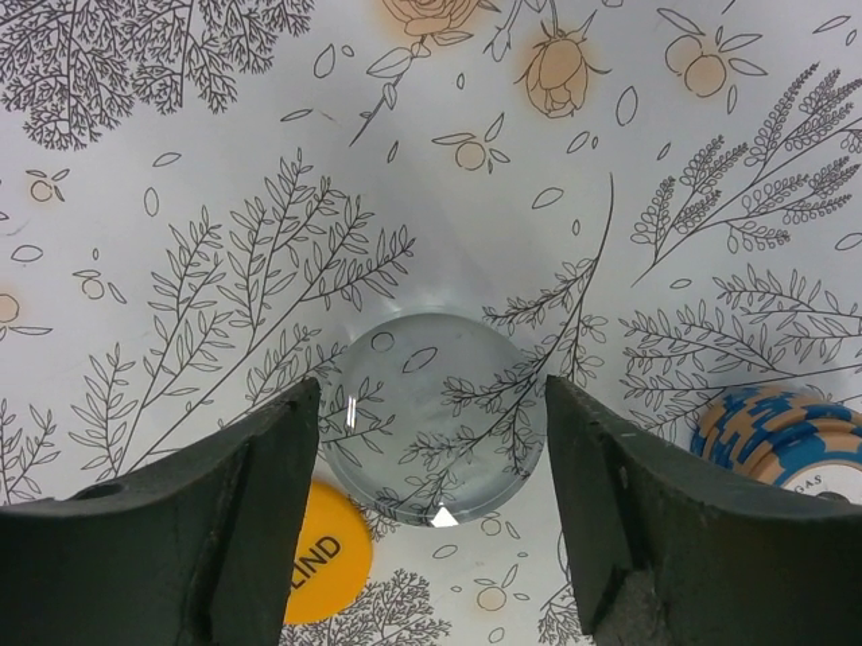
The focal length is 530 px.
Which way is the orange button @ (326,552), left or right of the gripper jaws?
left
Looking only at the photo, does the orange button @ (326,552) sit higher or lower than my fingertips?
lower
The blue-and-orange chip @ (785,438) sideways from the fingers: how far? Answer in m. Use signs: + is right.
0.084
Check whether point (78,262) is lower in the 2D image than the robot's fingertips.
no
